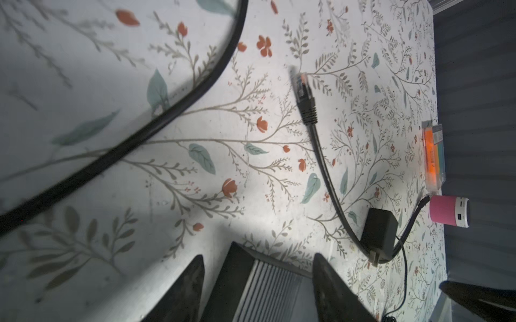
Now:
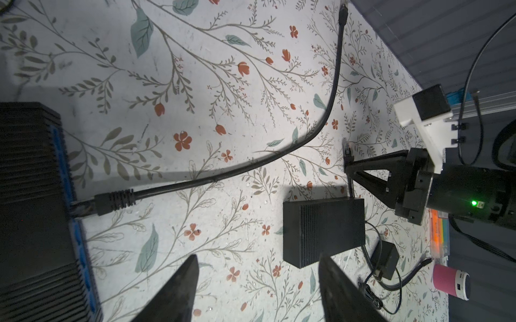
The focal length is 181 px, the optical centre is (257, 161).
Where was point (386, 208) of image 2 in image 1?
[373, 161]
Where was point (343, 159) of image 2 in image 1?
[296, 108]
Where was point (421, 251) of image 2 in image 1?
[418, 191]
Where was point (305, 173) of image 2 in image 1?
[212, 168]
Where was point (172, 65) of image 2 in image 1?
out of view
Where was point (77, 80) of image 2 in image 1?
out of view
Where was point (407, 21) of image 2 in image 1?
out of view
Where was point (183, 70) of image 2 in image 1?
out of view
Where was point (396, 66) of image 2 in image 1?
out of view
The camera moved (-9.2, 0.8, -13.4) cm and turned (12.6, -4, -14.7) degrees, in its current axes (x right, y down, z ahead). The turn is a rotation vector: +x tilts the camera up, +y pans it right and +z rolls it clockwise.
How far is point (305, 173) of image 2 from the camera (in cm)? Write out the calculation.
Match in image 1: (212, 168)
Lens distortion: small
Without the rotation = (212, 168) rotated by (-12.6, 4, 14.7) degrees = (219, 198)
Disparity in x = 219 - 305 = -86 px
Pixels from centre = 219 - 257 = -38 px
Depth = (focal length * move right - pixels from centre * move ahead) / disparity = (181 * (-9.2) - (-38) * (-13.4)) / (-86) = (-1665.2 - 509.2) / (-86) = -2174.4 / (-86) = 25.3 cm
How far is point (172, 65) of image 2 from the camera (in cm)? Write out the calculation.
Match in image 1: out of view, so can't triangulate
Depth by eye ≈ 16.7 cm
